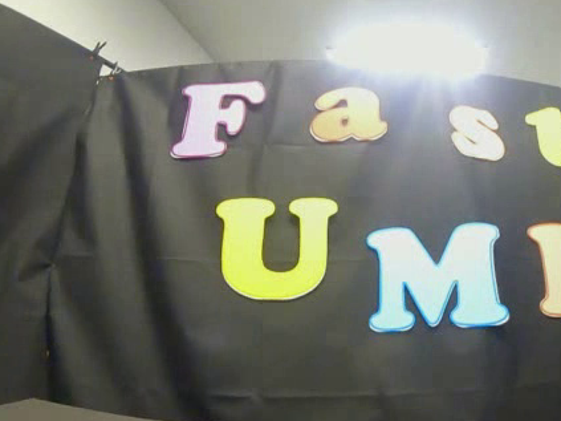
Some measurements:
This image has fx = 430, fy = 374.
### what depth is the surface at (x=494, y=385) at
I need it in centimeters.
90.5 cm

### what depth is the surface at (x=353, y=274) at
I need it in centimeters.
111.5 cm

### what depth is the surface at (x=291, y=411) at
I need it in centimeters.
98.3 cm

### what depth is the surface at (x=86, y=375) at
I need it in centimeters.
103.6 cm

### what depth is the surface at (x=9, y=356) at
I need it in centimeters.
91.8 cm

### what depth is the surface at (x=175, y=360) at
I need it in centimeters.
108.8 cm

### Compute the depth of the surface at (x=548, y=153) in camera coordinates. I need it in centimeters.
121.2 cm

